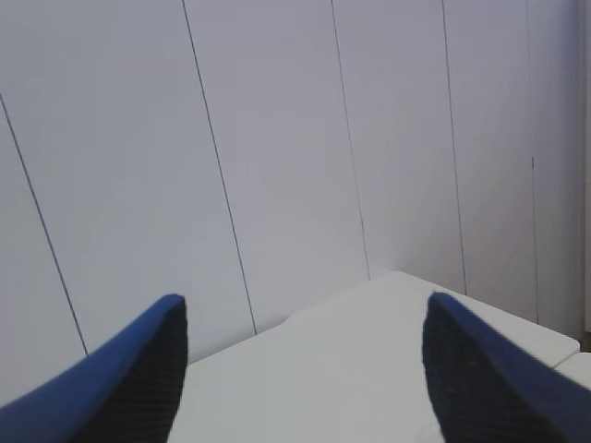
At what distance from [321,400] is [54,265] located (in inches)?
25.68

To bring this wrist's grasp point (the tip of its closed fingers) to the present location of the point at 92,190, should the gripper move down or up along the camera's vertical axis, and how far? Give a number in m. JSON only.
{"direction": "up", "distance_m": 0.067}

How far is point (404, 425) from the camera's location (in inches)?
33.86

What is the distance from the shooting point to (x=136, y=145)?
1.041 metres

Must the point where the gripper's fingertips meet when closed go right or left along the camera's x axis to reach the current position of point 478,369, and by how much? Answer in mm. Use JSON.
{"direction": "right", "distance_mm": 33}

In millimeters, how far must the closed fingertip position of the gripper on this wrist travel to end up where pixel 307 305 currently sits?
1269

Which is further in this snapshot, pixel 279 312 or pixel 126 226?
pixel 279 312

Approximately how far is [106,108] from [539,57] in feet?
4.809

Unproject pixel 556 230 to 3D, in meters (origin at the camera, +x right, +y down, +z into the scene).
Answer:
(1.079, 0.098, 1.899)

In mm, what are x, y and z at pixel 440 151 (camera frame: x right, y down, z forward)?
(474, -180, 1498)

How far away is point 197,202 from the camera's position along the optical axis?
113.5cm

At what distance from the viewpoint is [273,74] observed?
1.165 metres

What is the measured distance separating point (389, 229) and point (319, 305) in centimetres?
33.4

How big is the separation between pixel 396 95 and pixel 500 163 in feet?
1.822

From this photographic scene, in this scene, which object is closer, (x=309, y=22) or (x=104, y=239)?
(x=104, y=239)

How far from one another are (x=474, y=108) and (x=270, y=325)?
0.976 metres

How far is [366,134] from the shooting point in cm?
134.1

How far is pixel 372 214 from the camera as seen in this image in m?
1.413

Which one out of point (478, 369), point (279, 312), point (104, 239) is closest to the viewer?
point (478, 369)

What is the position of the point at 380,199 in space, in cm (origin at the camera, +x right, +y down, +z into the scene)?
(26.5, -2.1, 141.8)

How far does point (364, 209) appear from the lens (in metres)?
1.393

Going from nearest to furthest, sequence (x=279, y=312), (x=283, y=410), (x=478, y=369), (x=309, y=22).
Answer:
(x=478, y=369)
(x=283, y=410)
(x=309, y=22)
(x=279, y=312)

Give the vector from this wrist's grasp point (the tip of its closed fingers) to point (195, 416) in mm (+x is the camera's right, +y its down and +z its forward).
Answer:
(-219, 420, 864)

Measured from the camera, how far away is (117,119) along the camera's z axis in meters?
1.012

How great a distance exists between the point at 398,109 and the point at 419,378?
0.777m

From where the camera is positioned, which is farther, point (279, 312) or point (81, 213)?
point (279, 312)

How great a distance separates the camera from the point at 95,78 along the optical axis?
97.6 cm
